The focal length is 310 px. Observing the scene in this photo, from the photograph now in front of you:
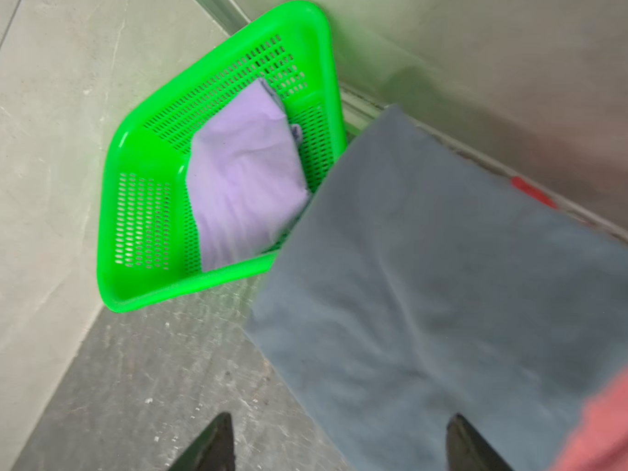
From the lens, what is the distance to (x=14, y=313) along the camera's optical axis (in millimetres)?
519

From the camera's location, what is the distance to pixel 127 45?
1.404 feet

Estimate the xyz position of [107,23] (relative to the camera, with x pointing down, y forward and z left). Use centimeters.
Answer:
(-23.6, 40.6, 24.2)

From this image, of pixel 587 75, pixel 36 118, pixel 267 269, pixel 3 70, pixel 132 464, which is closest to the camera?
pixel 587 75

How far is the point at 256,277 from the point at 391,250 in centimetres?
23.8

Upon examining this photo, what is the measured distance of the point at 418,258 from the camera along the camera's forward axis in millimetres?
206

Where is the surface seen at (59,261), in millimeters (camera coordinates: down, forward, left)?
(39, 520, 391)

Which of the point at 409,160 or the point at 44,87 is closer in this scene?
the point at 409,160

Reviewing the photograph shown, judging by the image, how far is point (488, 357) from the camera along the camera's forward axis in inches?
6.46

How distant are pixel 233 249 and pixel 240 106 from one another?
0.565ft

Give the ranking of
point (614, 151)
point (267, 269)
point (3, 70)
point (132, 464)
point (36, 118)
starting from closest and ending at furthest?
point (614, 151) → point (267, 269) → point (3, 70) → point (36, 118) → point (132, 464)

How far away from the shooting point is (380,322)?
0.709ft

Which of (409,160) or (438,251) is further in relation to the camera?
(409,160)

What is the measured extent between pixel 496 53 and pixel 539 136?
0.074 m

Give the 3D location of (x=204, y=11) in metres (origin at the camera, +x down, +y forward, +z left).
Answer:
(-0.289, 0.460, 0.148)

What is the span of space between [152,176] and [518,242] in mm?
508

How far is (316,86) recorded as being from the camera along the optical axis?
0.401 metres

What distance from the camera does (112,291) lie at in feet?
1.372

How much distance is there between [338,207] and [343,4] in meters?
0.168

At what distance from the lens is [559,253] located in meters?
0.160

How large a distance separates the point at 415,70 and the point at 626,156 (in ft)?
0.547

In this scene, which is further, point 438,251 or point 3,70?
point 3,70

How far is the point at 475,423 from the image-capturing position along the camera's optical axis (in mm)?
167
